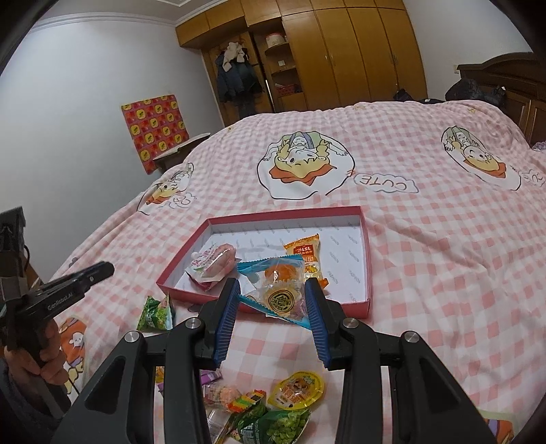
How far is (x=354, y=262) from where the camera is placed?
25.4cm

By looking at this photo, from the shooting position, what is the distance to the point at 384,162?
1.517 ft

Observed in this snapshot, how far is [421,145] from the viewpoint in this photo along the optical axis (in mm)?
461

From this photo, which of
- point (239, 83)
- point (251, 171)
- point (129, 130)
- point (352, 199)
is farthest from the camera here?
point (239, 83)

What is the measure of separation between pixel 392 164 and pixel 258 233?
1.218 ft

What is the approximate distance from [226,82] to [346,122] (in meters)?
2.692

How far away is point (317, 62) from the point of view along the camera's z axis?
1.867 m

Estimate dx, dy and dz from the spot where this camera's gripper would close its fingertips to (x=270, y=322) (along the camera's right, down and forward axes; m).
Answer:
(-0.005, 0.062, 0.078)

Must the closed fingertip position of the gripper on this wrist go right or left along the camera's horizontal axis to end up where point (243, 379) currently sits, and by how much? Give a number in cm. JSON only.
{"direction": "left", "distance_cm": 2.9}

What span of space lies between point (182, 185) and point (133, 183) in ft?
4.583

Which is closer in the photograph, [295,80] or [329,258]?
[329,258]

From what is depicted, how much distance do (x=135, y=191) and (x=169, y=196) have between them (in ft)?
4.488

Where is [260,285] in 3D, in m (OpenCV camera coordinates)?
(-0.008, 0.035, 0.128)

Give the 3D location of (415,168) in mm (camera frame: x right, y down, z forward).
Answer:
(342, -146, 407)

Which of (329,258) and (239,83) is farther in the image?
(239,83)

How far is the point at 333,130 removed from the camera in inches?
23.76

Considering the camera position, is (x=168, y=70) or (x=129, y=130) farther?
(x=168, y=70)

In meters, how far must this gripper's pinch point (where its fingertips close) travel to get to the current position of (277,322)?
0.098

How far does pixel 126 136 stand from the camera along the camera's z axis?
1.486 m

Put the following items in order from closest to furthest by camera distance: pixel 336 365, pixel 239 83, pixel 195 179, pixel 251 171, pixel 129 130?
1. pixel 336 365
2. pixel 251 171
3. pixel 195 179
4. pixel 129 130
5. pixel 239 83

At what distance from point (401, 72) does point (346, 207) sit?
8.800 ft

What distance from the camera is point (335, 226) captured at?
0.324m

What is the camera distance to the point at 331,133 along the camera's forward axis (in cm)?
60.1

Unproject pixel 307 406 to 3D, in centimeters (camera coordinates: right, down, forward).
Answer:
(2.6, 13.5, 11.6)

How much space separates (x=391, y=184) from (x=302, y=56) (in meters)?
2.450

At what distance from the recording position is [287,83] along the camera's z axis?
247.1 cm

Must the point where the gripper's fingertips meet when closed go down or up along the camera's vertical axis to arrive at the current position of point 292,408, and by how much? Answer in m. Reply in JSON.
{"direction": "down", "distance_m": 0.099}
